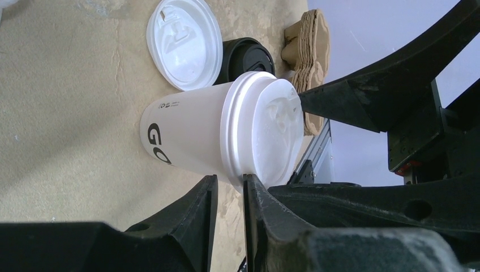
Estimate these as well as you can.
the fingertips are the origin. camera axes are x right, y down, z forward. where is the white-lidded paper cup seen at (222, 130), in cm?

[-0.4, -2.9, -0.6]

